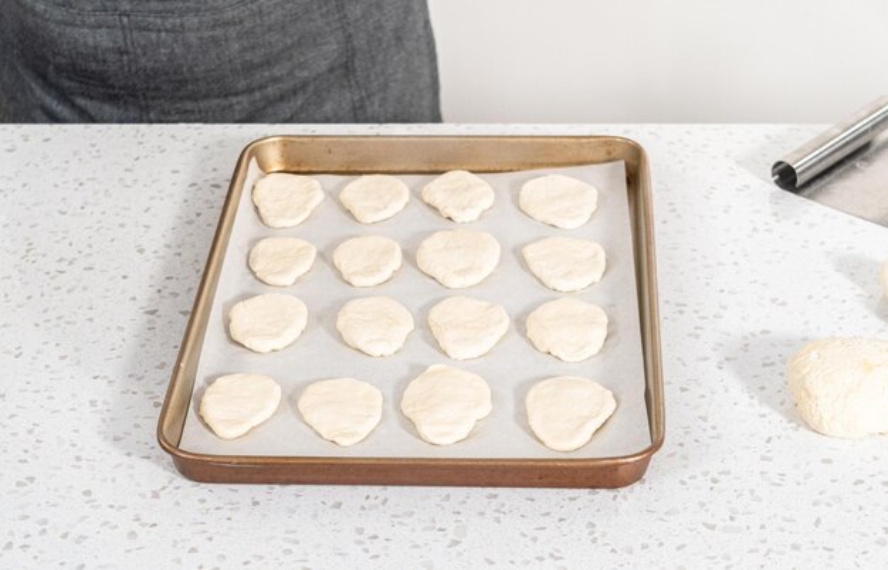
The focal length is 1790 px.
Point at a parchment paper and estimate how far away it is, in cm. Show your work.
Location: (419, 345)
Edges: (202, 353), (636, 311)
Apparent span = sqrt((636 - 202)**2 + (353 - 311)**2) = 436 px
Physical span ~ 30.5 cm
Depth = focal length * physical span / apparent span = 1790 * 30.5 / 436 = 125.2 cm
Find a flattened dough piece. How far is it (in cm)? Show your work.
Location: (446, 403)
Edges: (403, 411), (490, 394)
Apparent span = sqrt((490 - 403)**2 + (411 - 394)**2) = 89 px
Physical span ~ 5.9 cm
Depth = focal length * physical span / apparent span = 1790 * 5.9 / 89 = 118.7 cm
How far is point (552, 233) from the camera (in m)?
1.350
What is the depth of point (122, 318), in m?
1.301
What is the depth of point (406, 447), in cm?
117.2
